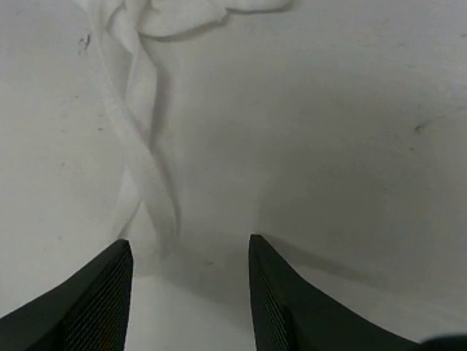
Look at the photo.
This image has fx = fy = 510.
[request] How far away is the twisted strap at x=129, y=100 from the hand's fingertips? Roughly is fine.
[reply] 5 centimeters
